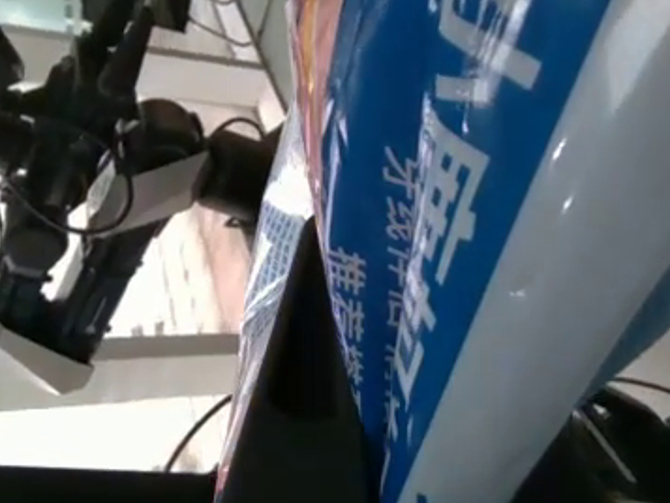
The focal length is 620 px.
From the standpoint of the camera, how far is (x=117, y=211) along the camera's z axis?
21.86 inches

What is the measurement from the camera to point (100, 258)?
592 mm

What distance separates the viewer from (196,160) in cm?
56.9

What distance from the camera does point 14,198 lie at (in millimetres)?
541

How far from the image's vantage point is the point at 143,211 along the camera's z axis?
0.564 m

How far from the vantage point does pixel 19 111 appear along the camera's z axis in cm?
52.0

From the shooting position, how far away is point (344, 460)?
6.8 cm

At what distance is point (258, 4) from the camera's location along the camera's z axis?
3.021m

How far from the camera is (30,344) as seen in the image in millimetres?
619
